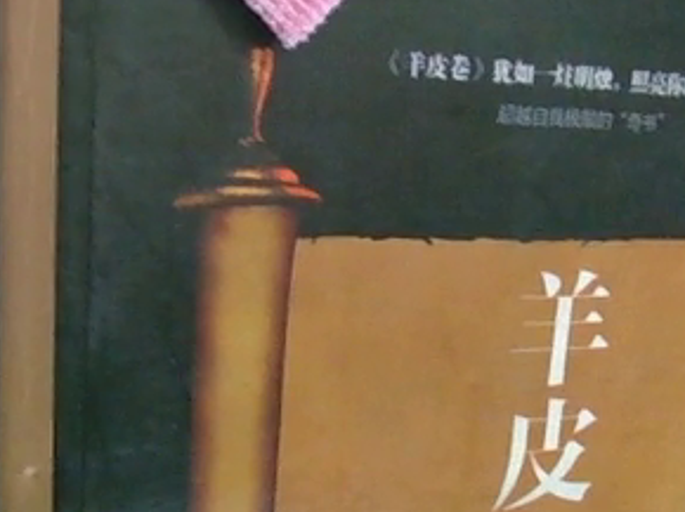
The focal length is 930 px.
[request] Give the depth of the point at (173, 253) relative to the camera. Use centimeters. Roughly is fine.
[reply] Approximately 10 cm
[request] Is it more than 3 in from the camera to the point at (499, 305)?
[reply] Yes
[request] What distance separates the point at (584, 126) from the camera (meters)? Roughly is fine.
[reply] Approximately 0.12 m
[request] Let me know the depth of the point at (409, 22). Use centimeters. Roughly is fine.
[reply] Approximately 11 cm
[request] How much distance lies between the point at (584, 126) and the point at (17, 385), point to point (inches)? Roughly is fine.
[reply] Approximately 3 in
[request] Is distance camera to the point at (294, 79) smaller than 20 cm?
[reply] Yes
